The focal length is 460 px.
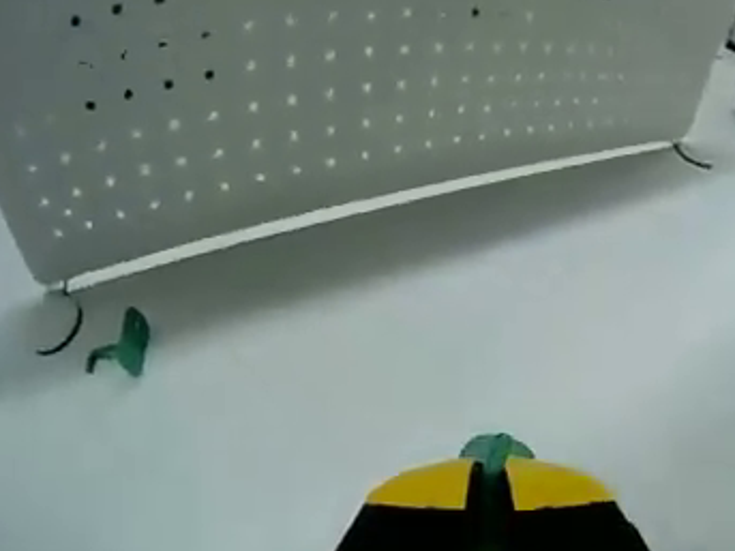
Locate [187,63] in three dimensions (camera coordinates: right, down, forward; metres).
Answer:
(-0.112, -0.118, 0.230)

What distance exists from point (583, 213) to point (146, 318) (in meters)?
0.35

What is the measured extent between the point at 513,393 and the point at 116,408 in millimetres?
229

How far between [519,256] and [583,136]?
177mm

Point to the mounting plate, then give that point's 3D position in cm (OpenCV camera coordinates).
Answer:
(361,1), at (-1.2, -16.5, 24.1)

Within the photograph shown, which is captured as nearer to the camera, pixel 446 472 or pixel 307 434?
pixel 446 472

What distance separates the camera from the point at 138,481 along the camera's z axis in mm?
199

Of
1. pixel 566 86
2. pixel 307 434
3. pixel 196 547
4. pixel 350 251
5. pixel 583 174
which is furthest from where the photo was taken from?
pixel 583 174

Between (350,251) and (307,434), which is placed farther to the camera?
(350,251)

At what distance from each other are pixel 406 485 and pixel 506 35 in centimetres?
31.3

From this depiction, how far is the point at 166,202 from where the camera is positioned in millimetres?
285

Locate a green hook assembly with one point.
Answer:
(496, 455)

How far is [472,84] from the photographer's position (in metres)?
0.31

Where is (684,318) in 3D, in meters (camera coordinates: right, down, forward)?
(0.223, 0.035, 0.265)

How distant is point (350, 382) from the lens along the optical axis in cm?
24.5

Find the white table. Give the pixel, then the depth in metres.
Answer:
(639,344), 0.253 metres

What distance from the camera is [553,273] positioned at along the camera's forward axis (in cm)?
30.2

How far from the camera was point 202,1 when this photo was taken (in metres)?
0.21

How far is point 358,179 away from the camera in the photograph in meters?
0.34

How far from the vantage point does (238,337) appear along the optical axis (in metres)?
0.27
